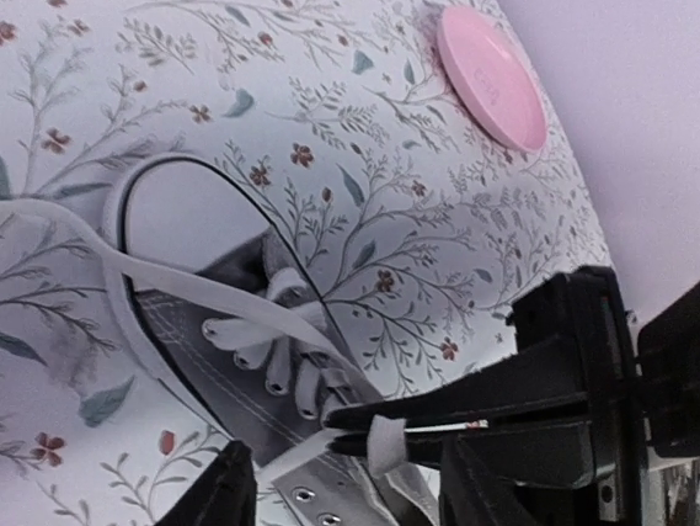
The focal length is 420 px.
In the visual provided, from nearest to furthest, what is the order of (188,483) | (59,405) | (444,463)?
(444,463) → (59,405) → (188,483)

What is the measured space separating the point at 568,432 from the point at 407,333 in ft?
0.554

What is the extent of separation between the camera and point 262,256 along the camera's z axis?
170mm

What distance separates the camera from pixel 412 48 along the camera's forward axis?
37.4 centimetres

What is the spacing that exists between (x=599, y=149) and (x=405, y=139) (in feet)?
1.568

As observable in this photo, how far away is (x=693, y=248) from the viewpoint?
20.66 inches

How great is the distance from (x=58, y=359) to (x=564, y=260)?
498 mm

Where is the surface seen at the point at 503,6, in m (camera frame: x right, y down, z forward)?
(0.291, -0.478, 0.652)

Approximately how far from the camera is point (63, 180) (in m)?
0.162

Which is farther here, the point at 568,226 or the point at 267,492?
the point at 568,226

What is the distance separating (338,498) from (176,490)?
0.074 metres

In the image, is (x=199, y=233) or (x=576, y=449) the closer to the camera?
(x=576, y=449)

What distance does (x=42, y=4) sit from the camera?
163mm

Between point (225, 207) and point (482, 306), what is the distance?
0.239 metres

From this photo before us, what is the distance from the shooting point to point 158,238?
14.8cm

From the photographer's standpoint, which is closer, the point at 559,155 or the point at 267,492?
the point at 267,492

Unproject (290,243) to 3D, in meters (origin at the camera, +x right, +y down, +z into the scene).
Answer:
(-0.033, -0.011, 0.234)

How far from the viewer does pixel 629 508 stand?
3.86 inches

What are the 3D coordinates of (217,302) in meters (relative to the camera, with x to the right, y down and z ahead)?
(-0.048, 0.015, 0.147)

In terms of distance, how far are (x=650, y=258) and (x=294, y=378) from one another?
680 mm

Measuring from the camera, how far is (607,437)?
10.5 centimetres

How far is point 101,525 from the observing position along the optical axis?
0.135 m

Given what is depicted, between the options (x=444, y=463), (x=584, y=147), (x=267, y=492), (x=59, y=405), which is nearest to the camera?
(x=444, y=463)
